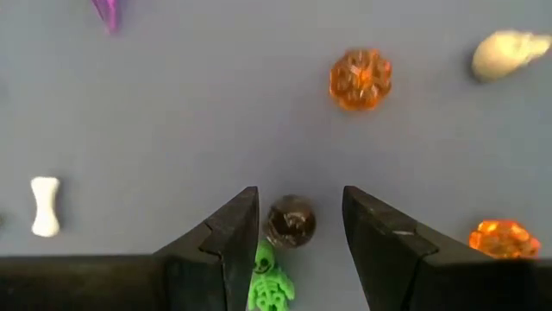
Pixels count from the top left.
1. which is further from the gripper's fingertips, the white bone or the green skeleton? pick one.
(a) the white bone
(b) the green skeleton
a
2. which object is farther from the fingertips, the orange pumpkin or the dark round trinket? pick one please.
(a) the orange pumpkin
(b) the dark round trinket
a
